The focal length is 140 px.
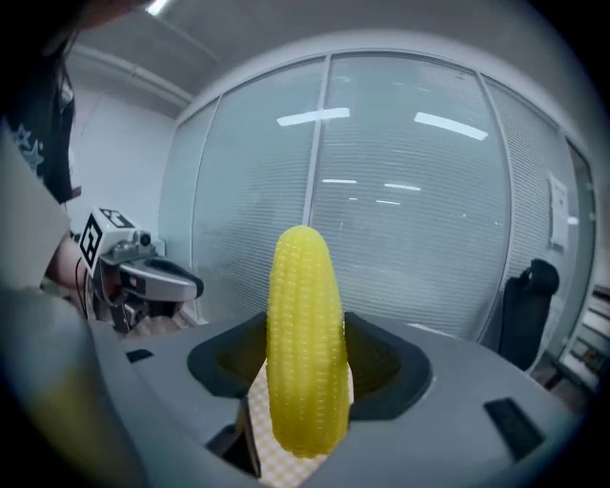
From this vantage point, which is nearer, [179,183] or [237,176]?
[237,176]

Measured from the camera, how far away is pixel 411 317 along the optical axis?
1.806 feet

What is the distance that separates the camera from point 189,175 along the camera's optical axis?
1070mm

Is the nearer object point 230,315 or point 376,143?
point 376,143

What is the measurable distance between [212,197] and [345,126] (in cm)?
100.7

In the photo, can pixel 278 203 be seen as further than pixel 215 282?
No

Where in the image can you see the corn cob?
[305,352]

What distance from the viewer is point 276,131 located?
737 mm

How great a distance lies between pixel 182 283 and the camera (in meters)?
0.132

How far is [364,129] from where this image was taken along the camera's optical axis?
572 millimetres

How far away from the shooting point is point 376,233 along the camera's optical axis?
23.48 inches

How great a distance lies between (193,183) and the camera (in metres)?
1.041

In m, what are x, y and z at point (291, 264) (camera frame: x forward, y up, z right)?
(0.087, -0.014, -0.009)

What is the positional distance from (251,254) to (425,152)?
1.066m

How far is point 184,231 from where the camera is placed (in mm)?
1113

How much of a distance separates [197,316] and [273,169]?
5.024 ft

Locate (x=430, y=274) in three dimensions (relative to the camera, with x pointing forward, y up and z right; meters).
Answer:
(0.516, -0.149, 0.554)

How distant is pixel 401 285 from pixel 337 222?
414mm
